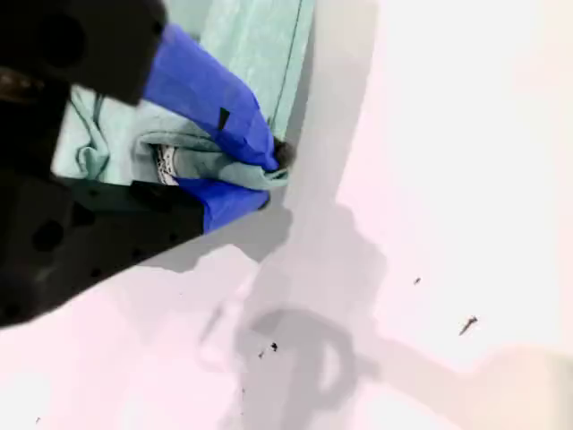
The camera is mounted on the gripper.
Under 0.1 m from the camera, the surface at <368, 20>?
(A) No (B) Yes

(A)

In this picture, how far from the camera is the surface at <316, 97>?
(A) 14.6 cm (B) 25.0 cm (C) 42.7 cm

(A)

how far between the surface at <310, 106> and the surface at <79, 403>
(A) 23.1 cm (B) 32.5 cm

(A)

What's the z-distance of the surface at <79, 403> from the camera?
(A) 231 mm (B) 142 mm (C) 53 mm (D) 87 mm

(A)

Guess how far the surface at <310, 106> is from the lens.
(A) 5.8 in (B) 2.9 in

(A)

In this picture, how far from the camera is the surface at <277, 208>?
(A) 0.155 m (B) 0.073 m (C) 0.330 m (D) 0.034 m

(A)

